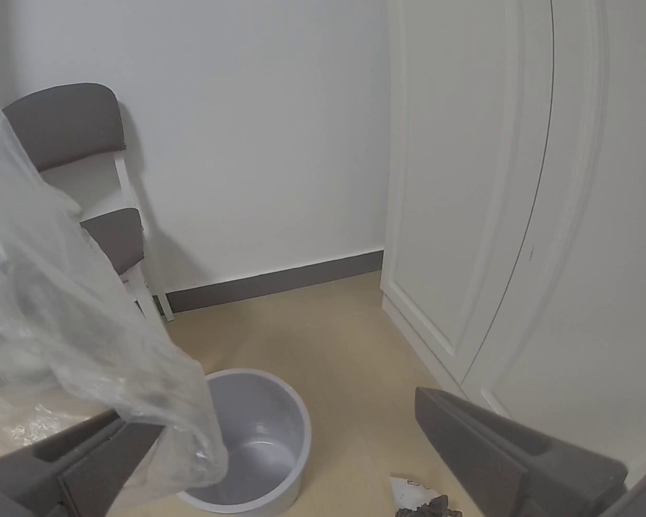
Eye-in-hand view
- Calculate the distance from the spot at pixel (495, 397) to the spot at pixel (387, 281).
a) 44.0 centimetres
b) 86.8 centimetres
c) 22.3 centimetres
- a) 44.0 centimetres
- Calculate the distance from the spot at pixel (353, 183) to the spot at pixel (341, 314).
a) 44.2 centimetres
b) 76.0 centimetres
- a) 44.2 centimetres
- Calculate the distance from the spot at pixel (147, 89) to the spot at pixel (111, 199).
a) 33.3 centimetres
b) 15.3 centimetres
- a) 33.3 centimetres
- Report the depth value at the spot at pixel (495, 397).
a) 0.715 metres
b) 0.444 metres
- b) 0.444 metres
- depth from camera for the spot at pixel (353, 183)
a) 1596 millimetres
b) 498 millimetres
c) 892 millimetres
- c) 892 millimetres
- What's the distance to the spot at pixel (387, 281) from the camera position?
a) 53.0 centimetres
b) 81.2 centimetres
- b) 81.2 centimetres
